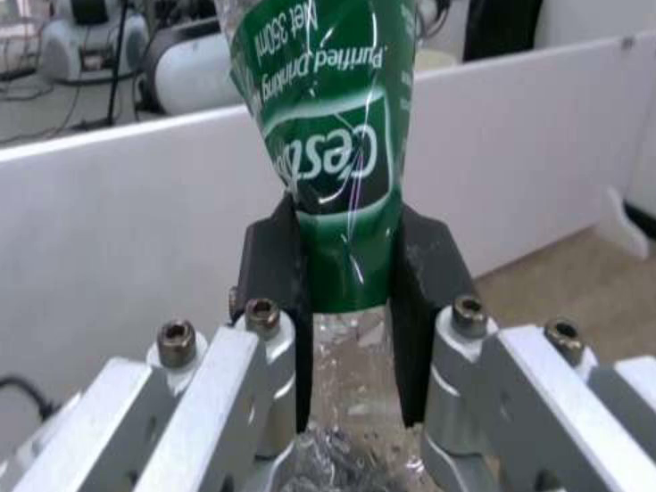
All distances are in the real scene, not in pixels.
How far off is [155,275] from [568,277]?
0.992 m

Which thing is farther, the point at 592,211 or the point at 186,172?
the point at 592,211

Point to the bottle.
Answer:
(327, 121)

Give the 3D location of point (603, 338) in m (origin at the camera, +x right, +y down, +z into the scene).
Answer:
(0.598, 0.149, 0.988)

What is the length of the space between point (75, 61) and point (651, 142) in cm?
241.4

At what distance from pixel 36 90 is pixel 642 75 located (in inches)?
100.25

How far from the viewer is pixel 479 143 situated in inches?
36.89

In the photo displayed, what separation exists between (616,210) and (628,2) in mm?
438

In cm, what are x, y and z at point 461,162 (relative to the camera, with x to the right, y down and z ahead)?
(28.0, -13.3, 92.7)

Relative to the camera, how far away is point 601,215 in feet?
4.176

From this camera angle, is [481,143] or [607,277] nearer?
[481,143]

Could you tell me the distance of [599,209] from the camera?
1.272 meters

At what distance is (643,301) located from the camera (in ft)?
3.549

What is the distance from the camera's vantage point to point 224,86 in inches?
41.94

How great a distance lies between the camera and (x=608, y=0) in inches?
50.36

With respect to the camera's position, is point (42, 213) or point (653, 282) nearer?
point (42, 213)

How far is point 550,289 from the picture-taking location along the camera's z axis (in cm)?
109.6

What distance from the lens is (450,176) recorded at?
92.3 centimetres
